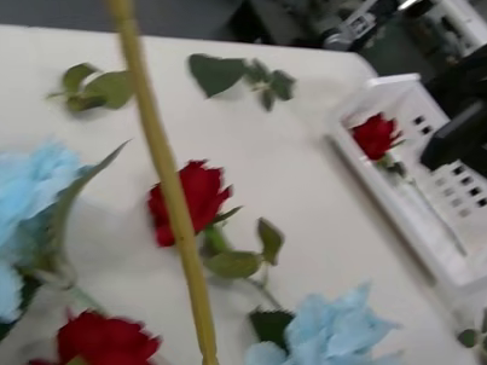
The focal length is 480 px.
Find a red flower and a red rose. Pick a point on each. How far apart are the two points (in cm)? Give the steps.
Red flower: at (378, 135), depth ≈ 81.0 cm
Red rose: at (203, 191), depth ≈ 45.7 cm
Difference across the image ≈ 29.8 cm
Depth difference = 81.0 − 45.7 = 35.3 cm
Total distance = √(difference across the image² + depth difference²) = √(29.8² + 35.3²) = 46.2 cm
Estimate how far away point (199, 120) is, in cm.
63.5
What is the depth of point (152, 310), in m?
0.430
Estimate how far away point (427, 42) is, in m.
4.392
